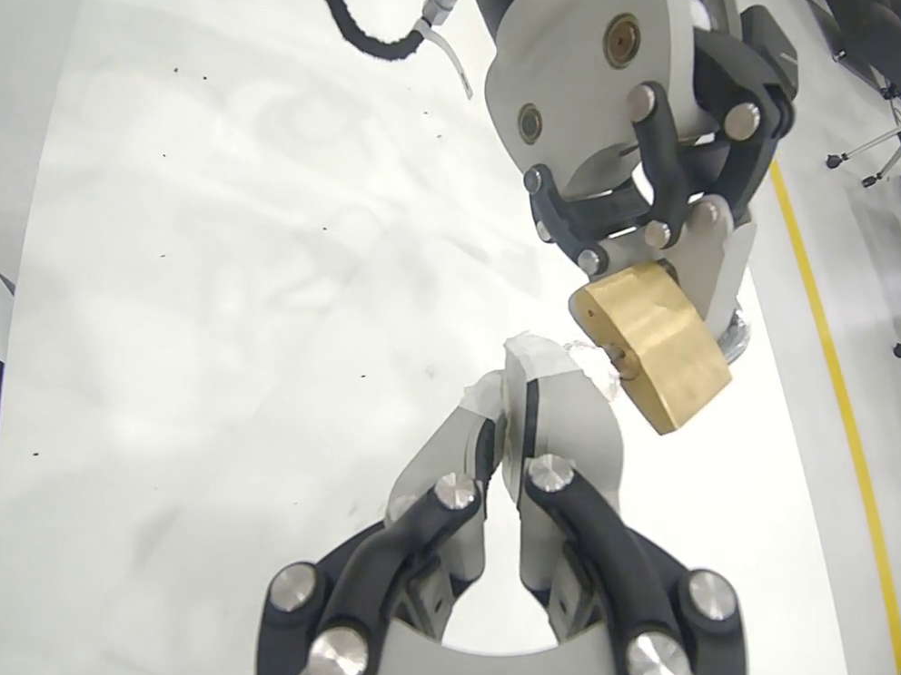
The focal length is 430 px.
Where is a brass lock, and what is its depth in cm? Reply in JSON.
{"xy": [637, 314], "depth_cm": 13.0}
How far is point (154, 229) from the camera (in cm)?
25.3
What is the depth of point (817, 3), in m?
3.187
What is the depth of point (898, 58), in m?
2.861
